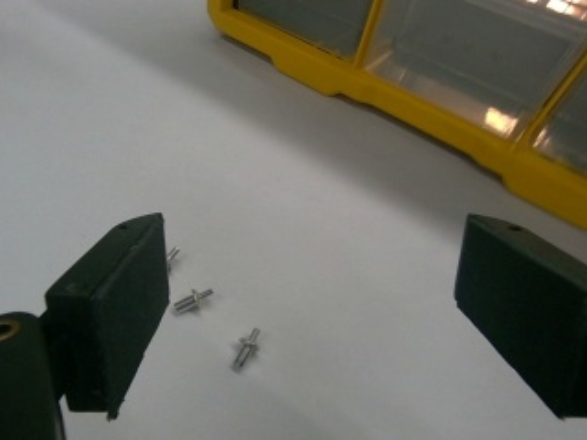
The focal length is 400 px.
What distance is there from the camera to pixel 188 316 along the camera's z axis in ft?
0.549

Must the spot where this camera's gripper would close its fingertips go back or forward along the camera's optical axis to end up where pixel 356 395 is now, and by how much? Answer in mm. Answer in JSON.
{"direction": "forward", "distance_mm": 47}

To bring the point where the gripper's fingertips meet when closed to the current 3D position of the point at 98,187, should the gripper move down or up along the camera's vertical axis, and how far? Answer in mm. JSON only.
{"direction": "up", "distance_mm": 23}

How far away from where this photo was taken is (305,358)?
0.165m

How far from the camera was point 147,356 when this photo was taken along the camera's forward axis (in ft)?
0.502

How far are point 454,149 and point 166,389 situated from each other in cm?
24.2

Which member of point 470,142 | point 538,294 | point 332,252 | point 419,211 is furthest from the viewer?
point 470,142

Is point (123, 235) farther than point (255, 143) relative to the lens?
No

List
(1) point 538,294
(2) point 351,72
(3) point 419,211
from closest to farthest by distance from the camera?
(1) point 538,294 < (3) point 419,211 < (2) point 351,72

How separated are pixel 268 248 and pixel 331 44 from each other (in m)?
0.174

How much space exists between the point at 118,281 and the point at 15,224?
14.8cm

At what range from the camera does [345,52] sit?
0.287 metres

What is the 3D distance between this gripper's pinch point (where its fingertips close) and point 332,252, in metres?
0.095

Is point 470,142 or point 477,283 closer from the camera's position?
point 477,283

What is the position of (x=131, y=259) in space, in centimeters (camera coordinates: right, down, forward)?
(-3.2, 0.8, 7.7)

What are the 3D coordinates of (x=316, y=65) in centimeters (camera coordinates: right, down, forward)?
(1.6, -11.4, 29.3)

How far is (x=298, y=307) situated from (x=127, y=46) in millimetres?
248

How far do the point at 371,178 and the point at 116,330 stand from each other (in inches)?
7.97

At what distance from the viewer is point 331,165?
0.823ft

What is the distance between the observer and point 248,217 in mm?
210

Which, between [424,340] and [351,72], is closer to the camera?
[424,340]

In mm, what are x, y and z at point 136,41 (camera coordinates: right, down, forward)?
(-124, -142, 309)

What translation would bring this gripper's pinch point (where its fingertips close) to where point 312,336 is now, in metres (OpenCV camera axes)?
(0.005, 0.044, 0.060)

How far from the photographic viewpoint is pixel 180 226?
0.648ft

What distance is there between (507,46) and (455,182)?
0.271 ft

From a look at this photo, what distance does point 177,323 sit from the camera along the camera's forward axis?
6.47 inches

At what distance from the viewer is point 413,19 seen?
251 mm
